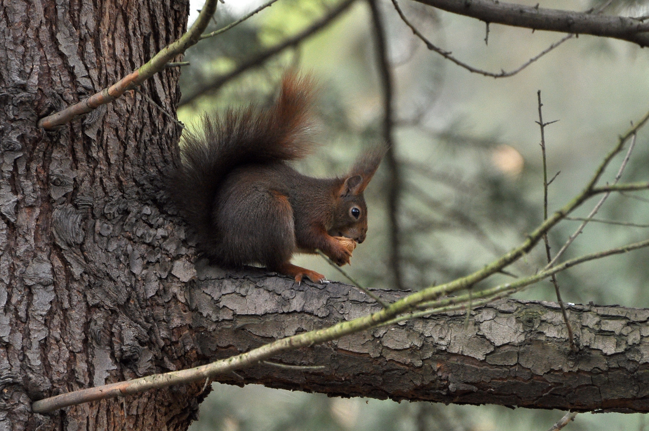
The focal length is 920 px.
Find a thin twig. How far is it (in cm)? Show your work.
Pixel: (546, 236)
Opposite edges: (536, 93), (573, 350)
Size in pixels = √((573 - 536)² + (350 - 93)²) = 260 px
Actual size ≈ 23.5 cm
Distance = focal length × actual size / size in pixels = 920 × 23.5 / 260 = 83.2 cm
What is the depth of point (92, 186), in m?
0.884
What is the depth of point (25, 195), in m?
0.841
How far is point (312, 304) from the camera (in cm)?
90.0
